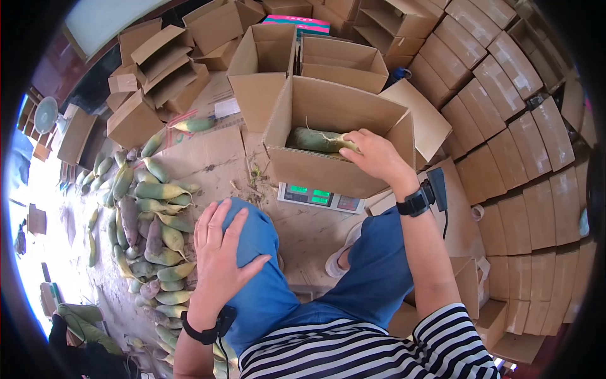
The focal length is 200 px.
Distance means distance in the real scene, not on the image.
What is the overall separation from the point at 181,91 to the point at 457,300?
46.39 inches

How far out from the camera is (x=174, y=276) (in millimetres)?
565

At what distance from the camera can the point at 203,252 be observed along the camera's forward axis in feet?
0.775

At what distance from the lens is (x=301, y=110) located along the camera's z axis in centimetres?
57.5

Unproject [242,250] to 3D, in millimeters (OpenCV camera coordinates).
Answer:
(-89, 82, 256)

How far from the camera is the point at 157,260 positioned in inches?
21.88

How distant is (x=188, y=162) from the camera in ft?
2.355

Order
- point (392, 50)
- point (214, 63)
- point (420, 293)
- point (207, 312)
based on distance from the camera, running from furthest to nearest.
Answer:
point (214, 63)
point (392, 50)
point (420, 293)
point (207, 312)

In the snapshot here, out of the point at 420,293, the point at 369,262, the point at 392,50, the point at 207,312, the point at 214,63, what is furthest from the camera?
the point at 214,63

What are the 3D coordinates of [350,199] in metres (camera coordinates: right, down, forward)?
(0.172, 0.028, 0.729)

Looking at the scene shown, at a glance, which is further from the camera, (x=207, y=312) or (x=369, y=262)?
(x=369, y=262)

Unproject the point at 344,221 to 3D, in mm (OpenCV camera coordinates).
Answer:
(156, 117, 766)

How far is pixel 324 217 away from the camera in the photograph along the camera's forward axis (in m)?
0.751

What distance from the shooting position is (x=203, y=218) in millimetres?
250

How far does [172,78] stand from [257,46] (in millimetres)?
430

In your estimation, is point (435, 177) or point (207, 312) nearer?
point (207, 312)

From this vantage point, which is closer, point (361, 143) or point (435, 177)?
point (435, 177)

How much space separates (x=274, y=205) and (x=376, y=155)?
510mm

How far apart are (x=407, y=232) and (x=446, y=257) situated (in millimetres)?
86

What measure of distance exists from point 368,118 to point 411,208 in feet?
1.201

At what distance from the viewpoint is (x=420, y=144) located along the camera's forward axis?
2.070 ft

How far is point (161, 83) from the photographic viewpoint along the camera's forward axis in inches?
24.02

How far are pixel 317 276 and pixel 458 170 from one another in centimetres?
94.6
